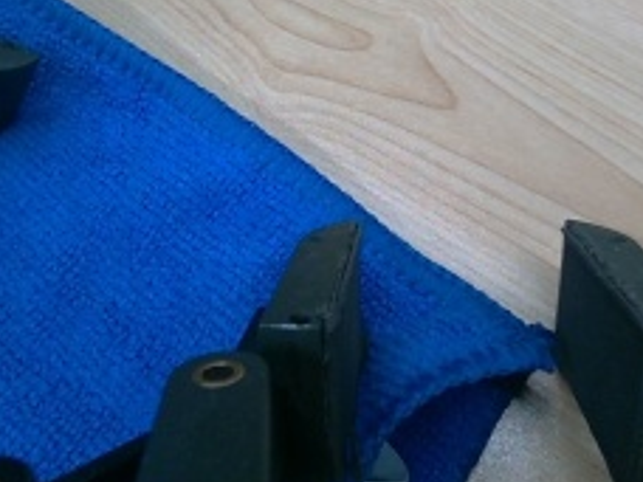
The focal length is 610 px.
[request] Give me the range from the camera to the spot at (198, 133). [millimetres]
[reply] Around 113 mm.
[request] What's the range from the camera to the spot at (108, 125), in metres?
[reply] Its depth is about 0.120 m.
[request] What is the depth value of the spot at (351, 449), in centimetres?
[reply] The depth is 7.9 cm.
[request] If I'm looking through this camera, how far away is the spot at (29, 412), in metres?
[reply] Estimated at 0.097 m.
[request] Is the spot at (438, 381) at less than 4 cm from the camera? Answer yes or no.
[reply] No.
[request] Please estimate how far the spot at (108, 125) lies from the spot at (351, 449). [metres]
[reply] I'd say 0.076 m.
